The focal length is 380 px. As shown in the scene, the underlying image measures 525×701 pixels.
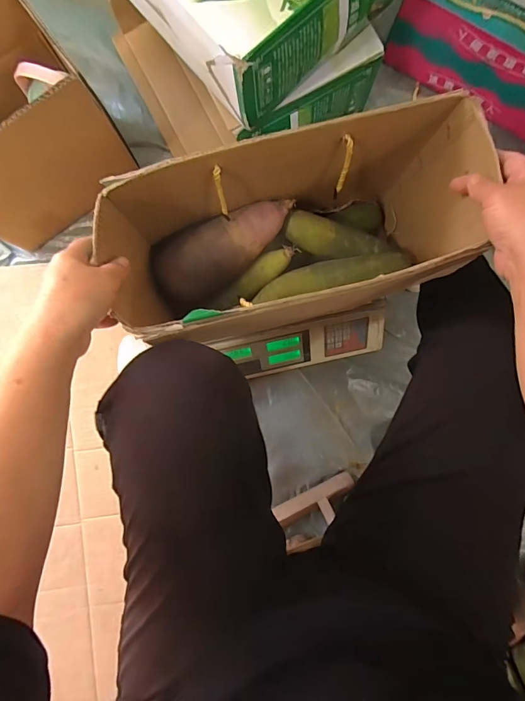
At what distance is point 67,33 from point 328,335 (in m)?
0.724

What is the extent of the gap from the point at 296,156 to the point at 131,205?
0.581ft

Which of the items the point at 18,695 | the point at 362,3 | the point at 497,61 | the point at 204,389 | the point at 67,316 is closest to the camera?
the point at 18,695

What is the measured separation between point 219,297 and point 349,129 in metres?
0.245

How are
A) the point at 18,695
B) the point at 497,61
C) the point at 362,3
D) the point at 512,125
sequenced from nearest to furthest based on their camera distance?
1. the point at 18,695
2. the point at 362,3
3. the point at 497,61
4. the point at 512,125

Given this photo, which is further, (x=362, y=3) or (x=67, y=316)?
(x=362, y=3)

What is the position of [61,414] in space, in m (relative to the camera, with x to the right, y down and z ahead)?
(-0.154, 0.049, 0.295)

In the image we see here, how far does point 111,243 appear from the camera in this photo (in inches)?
14.64

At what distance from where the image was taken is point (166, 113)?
0.718m

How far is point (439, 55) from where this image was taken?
2.202ft

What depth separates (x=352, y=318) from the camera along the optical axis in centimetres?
64.7

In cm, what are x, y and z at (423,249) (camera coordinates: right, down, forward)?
(21.8, -13.6, 52.0)

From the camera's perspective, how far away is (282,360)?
26.89 inches

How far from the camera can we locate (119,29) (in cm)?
72.9

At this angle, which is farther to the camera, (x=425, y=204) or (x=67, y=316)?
(x=425, y=204)

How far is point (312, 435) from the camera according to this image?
710mm

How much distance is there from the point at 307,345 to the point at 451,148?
1.160ft

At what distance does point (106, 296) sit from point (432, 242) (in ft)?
1.319

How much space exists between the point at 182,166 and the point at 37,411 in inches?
9.79

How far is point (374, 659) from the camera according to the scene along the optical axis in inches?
10.50

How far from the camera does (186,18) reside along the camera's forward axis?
46.1 cm

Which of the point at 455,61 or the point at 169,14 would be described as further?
the point at 455,61

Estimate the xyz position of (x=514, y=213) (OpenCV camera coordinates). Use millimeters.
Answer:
(208, -113, 316)
